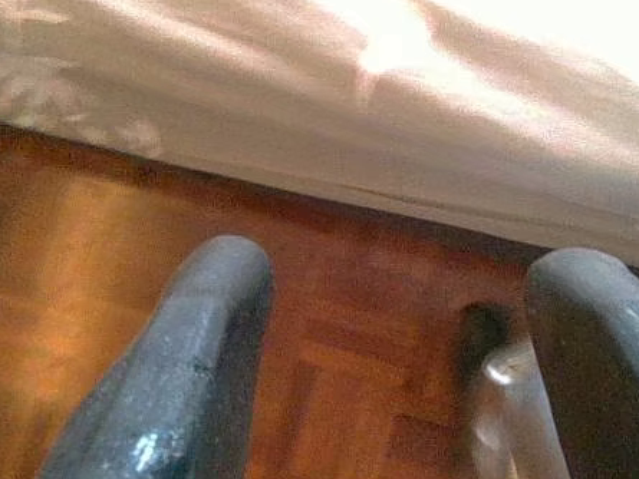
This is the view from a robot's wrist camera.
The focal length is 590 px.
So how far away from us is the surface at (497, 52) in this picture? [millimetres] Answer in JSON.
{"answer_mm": 255}

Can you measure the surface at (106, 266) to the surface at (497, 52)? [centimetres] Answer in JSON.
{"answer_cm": 63.0}

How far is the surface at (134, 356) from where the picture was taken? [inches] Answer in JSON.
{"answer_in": 2.6}

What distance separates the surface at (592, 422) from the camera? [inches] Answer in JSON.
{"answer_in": 3.0}

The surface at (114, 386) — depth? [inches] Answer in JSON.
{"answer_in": 2.5}

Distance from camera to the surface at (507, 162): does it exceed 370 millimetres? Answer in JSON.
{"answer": false}

